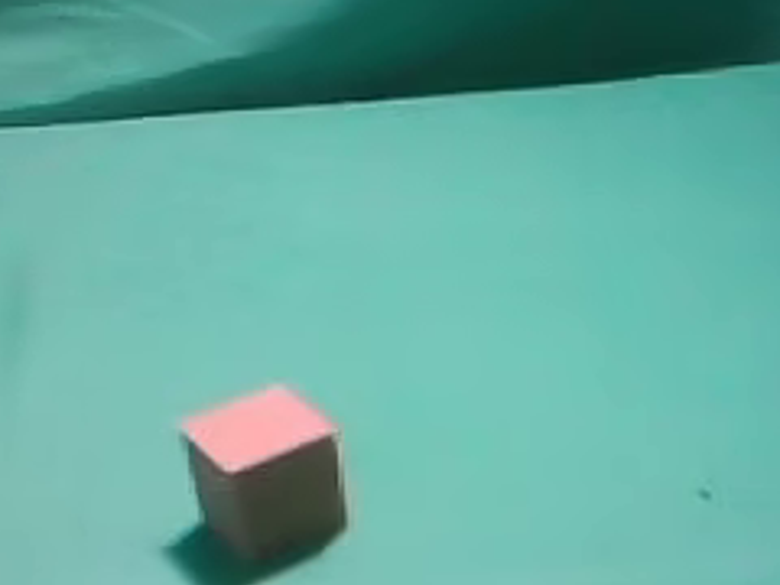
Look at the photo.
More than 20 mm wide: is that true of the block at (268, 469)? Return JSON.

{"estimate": true}

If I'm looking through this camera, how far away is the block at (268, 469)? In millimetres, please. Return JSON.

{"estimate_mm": 399}

